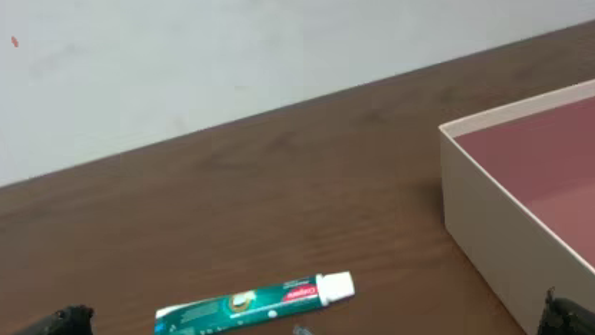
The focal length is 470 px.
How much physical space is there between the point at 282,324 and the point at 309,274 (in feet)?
0.156

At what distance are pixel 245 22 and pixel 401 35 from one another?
20.5 cm

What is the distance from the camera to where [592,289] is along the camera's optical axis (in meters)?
0.180

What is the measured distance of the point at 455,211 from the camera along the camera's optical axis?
328mm

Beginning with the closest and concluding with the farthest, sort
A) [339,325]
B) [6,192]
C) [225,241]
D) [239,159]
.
[339,325] < [225,241] < [239,159] < [6,192]

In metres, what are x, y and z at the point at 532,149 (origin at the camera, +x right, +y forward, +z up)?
(0.174, 0.338, 0.013)

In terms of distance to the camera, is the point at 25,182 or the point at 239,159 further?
the point at 25,182

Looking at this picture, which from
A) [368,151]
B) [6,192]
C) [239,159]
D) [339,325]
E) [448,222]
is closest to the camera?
[339,325]

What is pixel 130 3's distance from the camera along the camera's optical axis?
0.526m

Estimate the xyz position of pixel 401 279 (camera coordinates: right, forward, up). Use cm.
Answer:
(7.3, 32.7, -7.9)

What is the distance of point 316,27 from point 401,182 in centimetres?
25.4

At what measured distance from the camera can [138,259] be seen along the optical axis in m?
0.412

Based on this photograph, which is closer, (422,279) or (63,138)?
(422,279)

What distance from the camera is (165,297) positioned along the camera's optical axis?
0.364 metres

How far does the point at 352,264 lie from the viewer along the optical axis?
0.350m

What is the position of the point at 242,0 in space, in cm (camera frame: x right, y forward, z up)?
(-6.5, 54.7, 19.7)

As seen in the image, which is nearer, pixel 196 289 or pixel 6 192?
pixel 196 289

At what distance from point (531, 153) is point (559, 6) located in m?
0.409

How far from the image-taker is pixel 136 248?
42.7cm

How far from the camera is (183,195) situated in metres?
0.487

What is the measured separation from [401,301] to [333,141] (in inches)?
9.44

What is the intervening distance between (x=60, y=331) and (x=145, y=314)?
29.1cm

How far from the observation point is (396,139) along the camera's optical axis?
488 mm
